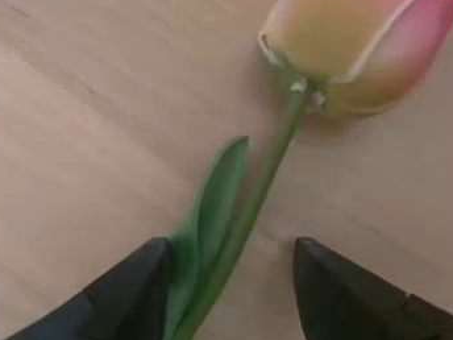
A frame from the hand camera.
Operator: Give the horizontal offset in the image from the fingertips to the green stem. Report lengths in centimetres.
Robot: 0.7 cm to the left or so.
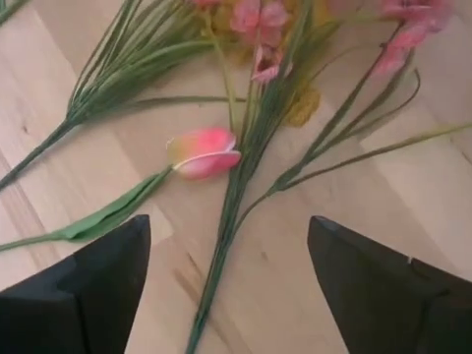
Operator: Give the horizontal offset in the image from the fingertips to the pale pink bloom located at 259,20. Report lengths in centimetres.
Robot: 2.8 cm to the right or so.
